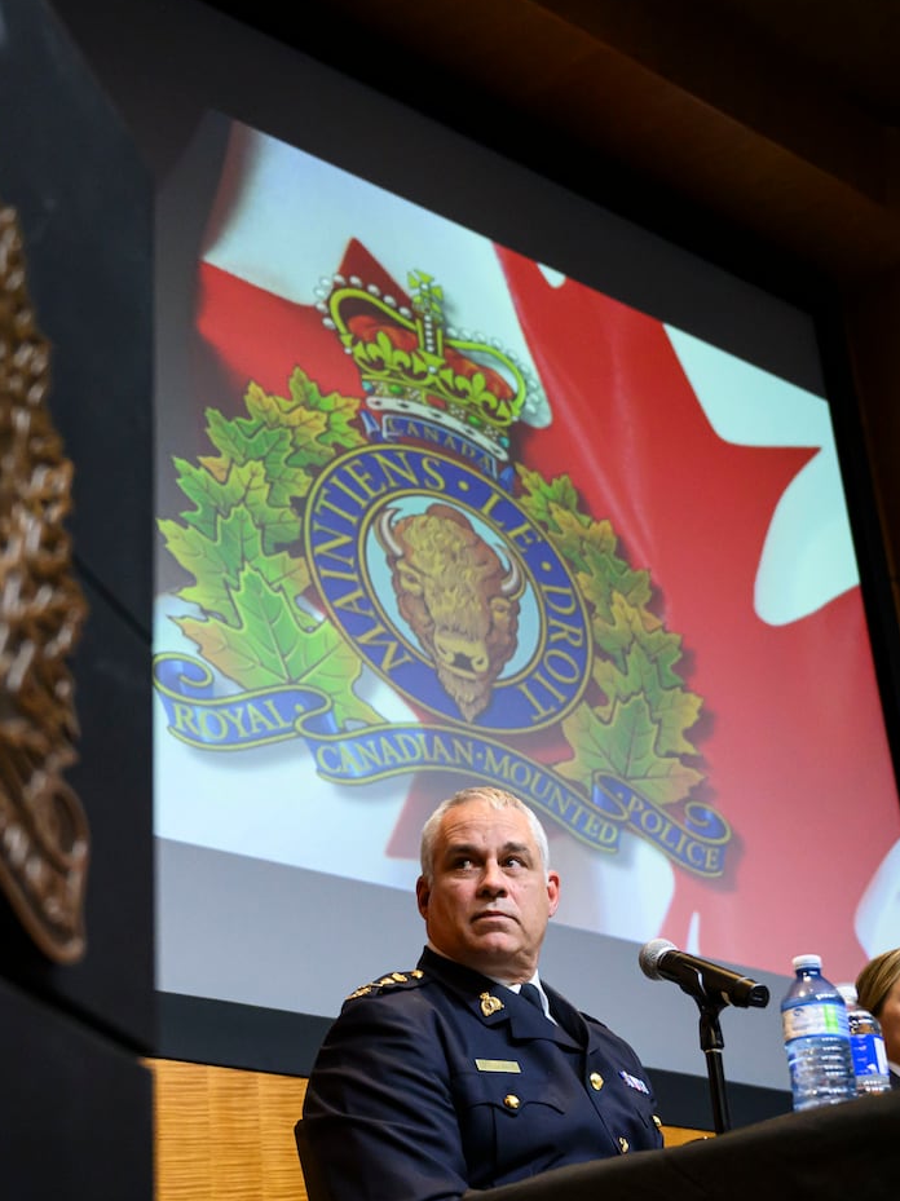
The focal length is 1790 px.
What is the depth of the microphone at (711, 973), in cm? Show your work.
Edges: (640, 950), (766, 1006)
Physical size parallel to the image plane ≈ 15.3 cm
Size in the image = √((766 - 640)² + (1006 - 950)²) = 138 px
Distance from the camera = focal length × physical size / size in the image = 1790 × 15.3 / 138 = 198.5 cm
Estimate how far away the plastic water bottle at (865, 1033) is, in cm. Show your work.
Edges: (850, 987), (869, 1094)
Physical size parallel to the image plane ≈ 12.9 cm
Size in the image = √((869 - 850)² + (1094 - 987)²) = 109 px
Distance from the camera = focal length × physical size / size in the image = 1790 × 12.9 / 109 = 211.8 cm
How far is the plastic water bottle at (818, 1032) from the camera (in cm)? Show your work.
Edges: (807, 953), (827, 1105)
Physical size parallel to the image plane ≈ 19.2 cm
Size in the image = √((827 - 807)² + (1105 - 953)²) = 153 px
Distance from the camera = focal length × physical size / size in the image = 1790 × 19.2 / 153 = 224.6 cm
